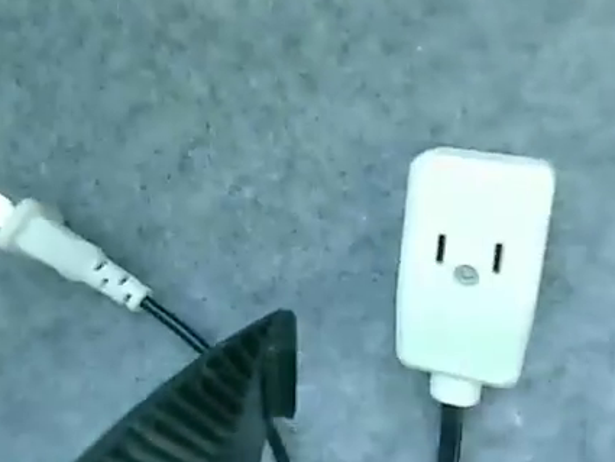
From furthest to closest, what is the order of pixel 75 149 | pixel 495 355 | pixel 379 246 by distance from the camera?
pixel 75 149
pixel 379 246
pixel 495 355

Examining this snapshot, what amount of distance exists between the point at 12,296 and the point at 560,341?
15.2 centimetres

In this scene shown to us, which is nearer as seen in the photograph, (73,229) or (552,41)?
(552,41)

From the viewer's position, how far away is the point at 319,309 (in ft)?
0.55

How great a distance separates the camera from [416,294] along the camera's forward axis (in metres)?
0.14

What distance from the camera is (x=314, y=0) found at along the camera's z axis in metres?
0.17

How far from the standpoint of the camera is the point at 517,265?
0.436ft

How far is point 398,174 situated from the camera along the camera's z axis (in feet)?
0.53

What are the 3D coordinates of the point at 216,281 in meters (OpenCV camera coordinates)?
(-0.024, 0.014, 0.177)

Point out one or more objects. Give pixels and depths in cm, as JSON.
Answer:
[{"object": "loose plug", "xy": [54, 242], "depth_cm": 17.7}, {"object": "lone socket", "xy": [473, 262], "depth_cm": 13.6}]

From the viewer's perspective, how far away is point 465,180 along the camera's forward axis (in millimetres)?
134

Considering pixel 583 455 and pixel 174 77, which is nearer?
pixel 583 455

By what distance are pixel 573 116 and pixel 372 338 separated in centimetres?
7.2

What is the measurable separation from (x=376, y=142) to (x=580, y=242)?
0.178 ft

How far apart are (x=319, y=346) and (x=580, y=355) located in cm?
6.4

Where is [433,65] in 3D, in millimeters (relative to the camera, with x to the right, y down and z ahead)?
(31, -40, 157)

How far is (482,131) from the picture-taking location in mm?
154

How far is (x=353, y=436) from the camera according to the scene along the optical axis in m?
0.17
